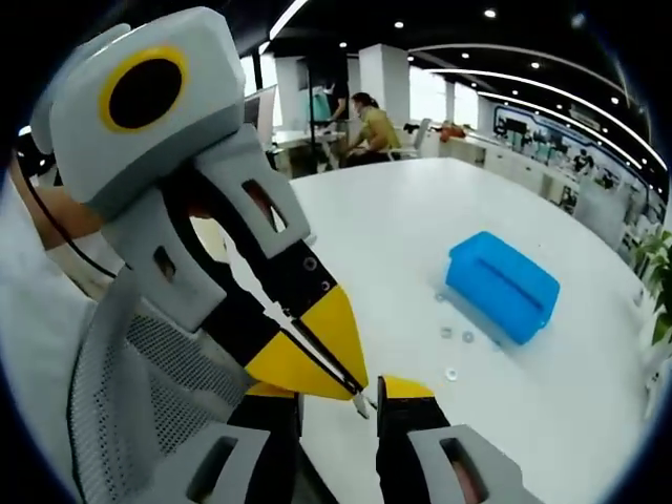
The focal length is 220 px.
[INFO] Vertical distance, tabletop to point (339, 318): 152 mm
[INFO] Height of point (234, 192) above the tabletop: 196 mm
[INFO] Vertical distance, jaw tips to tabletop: 91 mm
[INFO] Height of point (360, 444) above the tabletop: 0 mm
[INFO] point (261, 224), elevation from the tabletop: 184 mm
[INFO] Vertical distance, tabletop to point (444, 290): 0 mm
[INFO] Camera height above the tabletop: 219 mm
